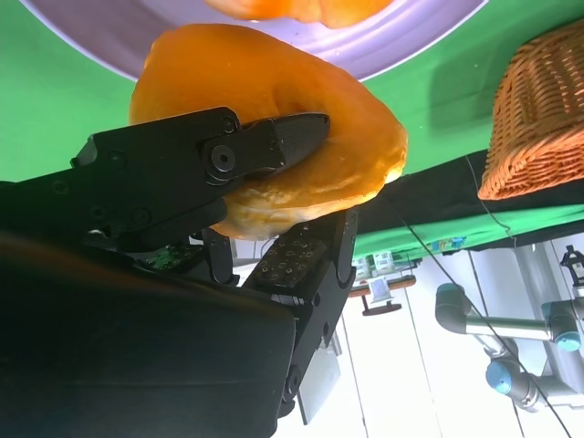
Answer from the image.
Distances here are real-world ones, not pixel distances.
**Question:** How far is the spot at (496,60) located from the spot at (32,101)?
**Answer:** 0.32 metres

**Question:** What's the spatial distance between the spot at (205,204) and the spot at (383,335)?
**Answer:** 1.77 metres

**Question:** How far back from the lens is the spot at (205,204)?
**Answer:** 0.08 metres

